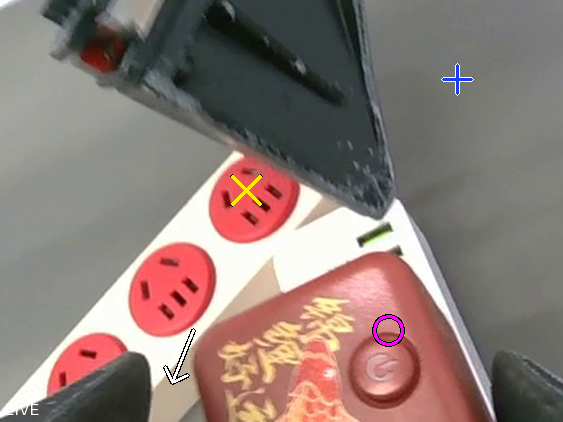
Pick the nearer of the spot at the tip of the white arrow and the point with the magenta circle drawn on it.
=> The point with the magenta circle drawn on it
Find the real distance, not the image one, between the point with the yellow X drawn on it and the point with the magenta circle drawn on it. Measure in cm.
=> 12.1 centimeters
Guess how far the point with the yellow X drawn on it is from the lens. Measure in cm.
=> 23.7 centimeters
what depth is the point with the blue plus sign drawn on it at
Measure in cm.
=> 26.0 centimeters
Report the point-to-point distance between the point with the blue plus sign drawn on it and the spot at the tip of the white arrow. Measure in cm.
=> 16.4 centimeters
